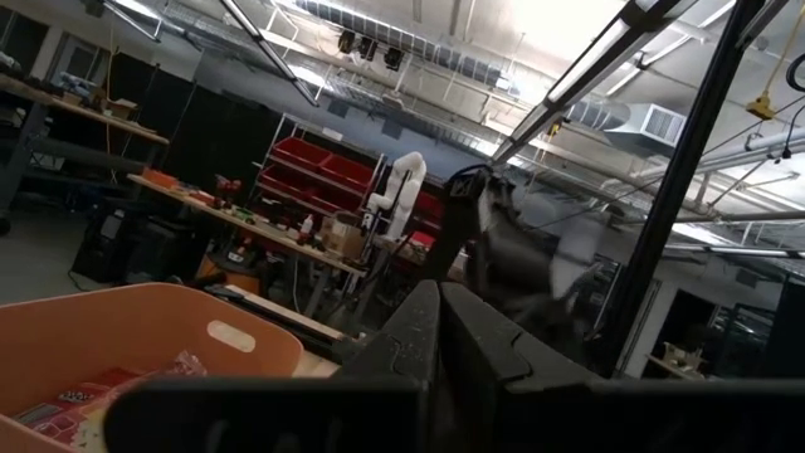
Input: What advance is still needed to bring the fingertips level with the basket at (77, 335) (meters)?
Output: 0.216 metres
Input: Teleop question: on the wrist feed, do I drive up or down to aim at the basket at (77, 335)?
Output: down
Input: Work out how far left or right the basket at (77, 335) is from the claw. Report lengths in meters.
Output: left: 0.311 metres
